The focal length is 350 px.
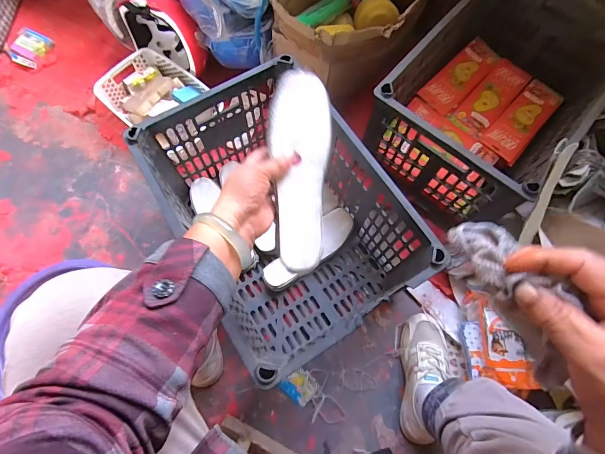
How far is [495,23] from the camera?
0.87 metres

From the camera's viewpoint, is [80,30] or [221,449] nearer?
[221,449]

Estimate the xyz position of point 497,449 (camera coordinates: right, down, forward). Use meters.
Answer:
(0.186, 0.212, 0.328)

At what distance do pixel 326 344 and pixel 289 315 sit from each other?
27.2 cm

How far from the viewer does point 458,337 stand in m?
0.73

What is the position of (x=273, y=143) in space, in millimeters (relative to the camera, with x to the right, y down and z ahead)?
(-35, -98, 409)

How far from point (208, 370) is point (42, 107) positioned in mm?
853

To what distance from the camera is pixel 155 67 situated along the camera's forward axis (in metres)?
0.92

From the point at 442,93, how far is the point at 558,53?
0.29 m

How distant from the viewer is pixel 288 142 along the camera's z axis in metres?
0.41

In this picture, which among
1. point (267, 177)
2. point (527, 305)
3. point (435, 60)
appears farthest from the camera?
point (435, 60)

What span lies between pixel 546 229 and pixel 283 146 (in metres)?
0.58

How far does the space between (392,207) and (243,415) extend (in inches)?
20.48

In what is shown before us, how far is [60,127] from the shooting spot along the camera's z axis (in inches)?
36.65

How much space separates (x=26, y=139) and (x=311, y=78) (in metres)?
0.90

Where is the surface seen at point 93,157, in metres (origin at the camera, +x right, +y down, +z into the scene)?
(-0.544, -0.181, 0.901)

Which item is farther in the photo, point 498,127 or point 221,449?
point 498,127

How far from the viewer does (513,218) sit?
0.70 meters

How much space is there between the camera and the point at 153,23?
91.7 centimetres

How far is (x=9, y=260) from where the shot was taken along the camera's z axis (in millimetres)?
818

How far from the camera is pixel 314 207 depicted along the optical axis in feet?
1.40

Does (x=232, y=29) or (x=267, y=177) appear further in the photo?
(x=232, y=29)

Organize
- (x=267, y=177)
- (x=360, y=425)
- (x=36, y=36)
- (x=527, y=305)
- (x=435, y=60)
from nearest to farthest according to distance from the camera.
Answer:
(x=527, y=305)
(x=267, y=177)
(x=360, y=425)
(x=435, y=60)
(x=36, y=36)
